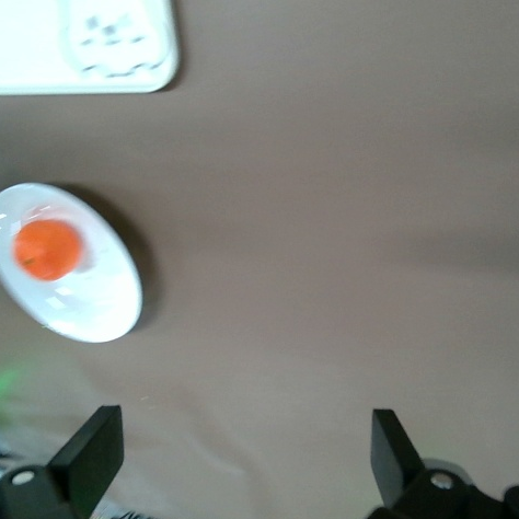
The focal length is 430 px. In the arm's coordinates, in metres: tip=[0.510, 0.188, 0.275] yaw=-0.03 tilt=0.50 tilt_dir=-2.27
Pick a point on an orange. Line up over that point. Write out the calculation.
Orange: pixel (47, 248)
Going straight down, the gripper lands at: (359, 191)
Gap right in the image ≈ -0.344 m
Gap up in the image ≈ -0.083 m
Image right, in the arm's axes = (cos(yaw), sin(yaw)) = (cos(-0.03), sin(-0.03)) = (1.000, -0.030)
Image up, in the arm's axes = (-sin(yaw), cos(yaw)) = (0.030, 1.000)
Move = gap right · image right + gap up · image up = -0.344 · (1.000, -0.030) + (-0.083) · (0.030, 1.000) = (-0.346, -0.073) m
Target = tip + move = (0.510, 0.188) + (-0.346, -0.073) = (0.164, 0.115) m
Length of the move = √((-0.346)² + (-0.073)²) = 0.354 m
Lined up already (within 0.02 m)? 0.354 ≥ 0.02, so no
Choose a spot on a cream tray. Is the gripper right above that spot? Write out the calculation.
Cream tray: pixel (58, 49)
Going straight down, the gripper lands at: (359, 191)
Gap right in the image ≈ -0.308 m
Gap up in the image ≈ 0.120 m
Image right, in the arm's axes = (cos(yaw), sin(yaw)) = (cos(-0.03), sin(-0.03)) = (1.000, -0.030)
Image up, in the arm's axes = (-sin(yaw), cos(yaw)) = (0.030, 1.000)
Move = gap right · image right + gap up · image up = -0.308 · (1.000, -0.030) + 0.120 · (0.030, 1.000) = (-0.304, 0.129) m
Target = tip + move = (0.510, 0.188) + (-0.304, 0.129) = (0.206, 0.317) m
Length of the move = √((-0.304)² + 0.129²) = 0.330 m
Lined up (within 0.02 m)? 0.330 ≥ 0.02, so no
